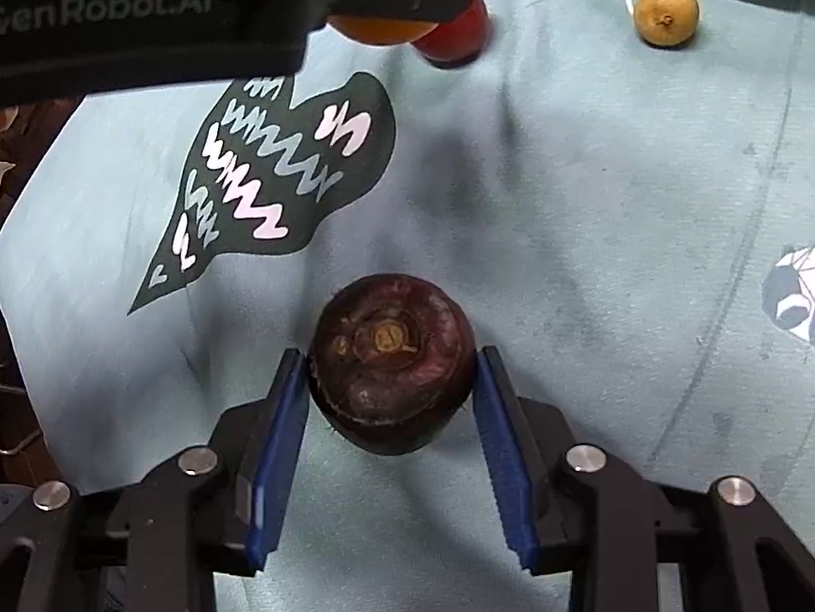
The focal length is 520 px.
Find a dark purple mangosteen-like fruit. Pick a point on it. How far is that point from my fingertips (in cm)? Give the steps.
Where the fingertips would meet: at (399, 374), depth ≈ 12.9 cm
Dark purple mangosteen-like fruit: at (393, 362), depth ≈ 11.0 cm
Ahead = object depth - fingertip depth = 11.0 - 12.9 = -1.9 cm
Right of the fingertips ≈ -0.1 cm
Down from the fingertips ≈ -0.8 cm
Total distance = √(ahead² + right² + down²) = √((-1.9)² + (-0.1)² + (-0.8)²) = 2.1 cm
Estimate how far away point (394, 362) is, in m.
0.11
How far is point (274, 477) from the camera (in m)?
0.08
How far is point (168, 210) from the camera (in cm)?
25.7
